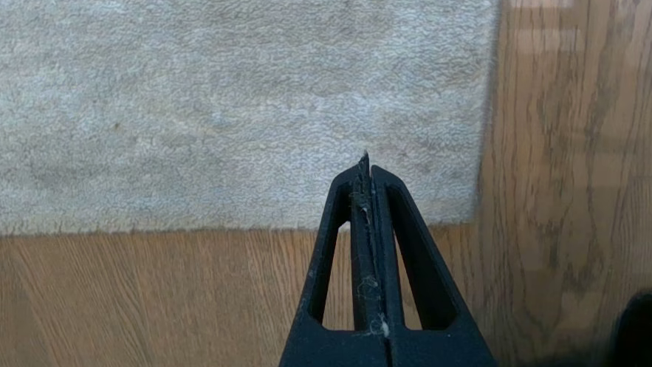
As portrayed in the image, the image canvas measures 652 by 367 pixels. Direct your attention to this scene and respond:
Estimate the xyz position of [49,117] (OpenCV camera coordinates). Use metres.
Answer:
(-0.262, -0.063, 0.453)

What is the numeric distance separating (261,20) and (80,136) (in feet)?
0.682

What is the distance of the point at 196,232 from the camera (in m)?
0.498

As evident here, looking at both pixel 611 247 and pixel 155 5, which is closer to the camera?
pixel 155 5

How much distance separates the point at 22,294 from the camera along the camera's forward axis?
540 mm

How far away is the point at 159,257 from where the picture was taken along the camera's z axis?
1.677 feet

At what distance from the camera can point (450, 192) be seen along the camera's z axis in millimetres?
459

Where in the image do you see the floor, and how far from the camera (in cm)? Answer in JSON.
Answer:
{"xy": [74, 342], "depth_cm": 56.0}

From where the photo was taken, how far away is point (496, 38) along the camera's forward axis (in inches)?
16.55

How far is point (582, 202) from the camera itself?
478 mm

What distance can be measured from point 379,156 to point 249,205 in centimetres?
13.7

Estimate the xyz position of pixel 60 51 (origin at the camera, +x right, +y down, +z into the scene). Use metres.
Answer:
(-0.238, -0.118, 0.430)

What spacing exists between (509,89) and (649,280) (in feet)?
0.888

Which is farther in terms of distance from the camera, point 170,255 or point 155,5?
point 170,255

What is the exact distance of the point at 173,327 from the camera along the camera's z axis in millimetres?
545

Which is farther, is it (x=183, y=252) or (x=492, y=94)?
(x=183, y=252)

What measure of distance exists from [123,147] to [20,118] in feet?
0.332

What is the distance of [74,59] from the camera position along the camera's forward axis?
17.01 inches
